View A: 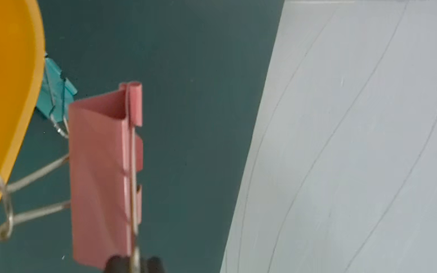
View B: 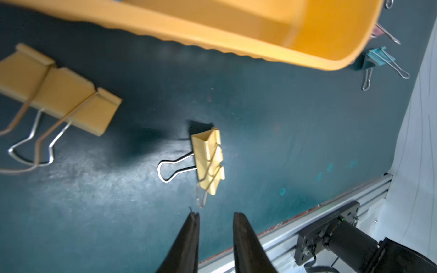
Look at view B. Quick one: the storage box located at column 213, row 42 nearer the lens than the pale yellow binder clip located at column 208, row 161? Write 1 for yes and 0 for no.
1
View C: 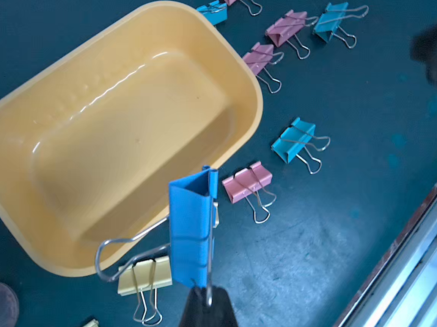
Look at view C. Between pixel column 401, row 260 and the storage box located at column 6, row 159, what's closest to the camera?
The storage box located at column 6, row 159
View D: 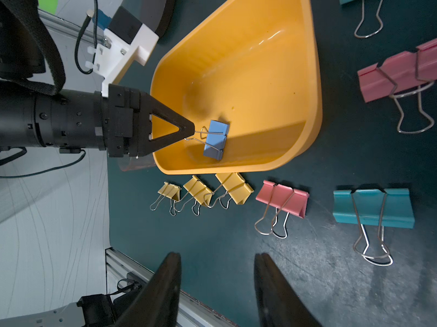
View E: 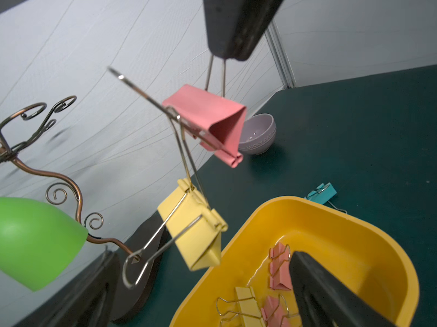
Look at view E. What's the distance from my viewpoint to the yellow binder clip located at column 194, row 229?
Roughly 97 mm
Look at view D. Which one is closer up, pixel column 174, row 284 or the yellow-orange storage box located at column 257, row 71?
Pixel column 174, row 284
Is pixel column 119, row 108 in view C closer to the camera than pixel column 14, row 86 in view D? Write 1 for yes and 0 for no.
0
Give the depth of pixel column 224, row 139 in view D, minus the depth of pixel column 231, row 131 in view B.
106 mm
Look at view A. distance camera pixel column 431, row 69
Roughly 614 mm
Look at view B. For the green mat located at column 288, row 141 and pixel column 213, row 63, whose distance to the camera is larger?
The green mat located at column 288, row 141
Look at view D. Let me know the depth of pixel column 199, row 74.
Roughly 299 mm
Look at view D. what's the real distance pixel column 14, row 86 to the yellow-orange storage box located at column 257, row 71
Roughly 249 mm
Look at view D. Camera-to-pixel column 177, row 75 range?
Roughly 298 mm
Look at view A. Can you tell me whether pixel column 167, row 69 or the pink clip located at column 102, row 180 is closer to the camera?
The pink clip located at column 102, row 180
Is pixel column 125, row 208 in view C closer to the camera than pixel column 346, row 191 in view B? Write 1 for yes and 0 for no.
1
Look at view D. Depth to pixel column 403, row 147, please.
Roughly 153 mm
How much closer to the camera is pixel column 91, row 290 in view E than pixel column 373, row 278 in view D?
93 mm
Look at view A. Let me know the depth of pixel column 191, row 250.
Roughly 475 mm
